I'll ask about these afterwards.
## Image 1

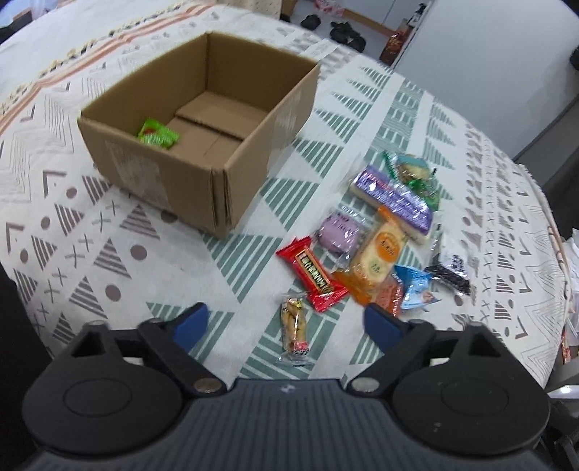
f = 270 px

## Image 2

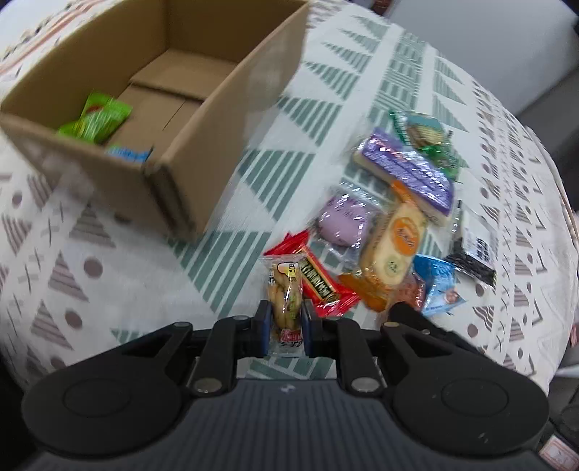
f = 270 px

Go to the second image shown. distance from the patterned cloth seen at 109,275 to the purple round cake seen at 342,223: 17.1 centimetres
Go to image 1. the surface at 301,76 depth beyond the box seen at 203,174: 10.9 centimetres
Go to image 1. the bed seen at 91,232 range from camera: 21.4 centimetres
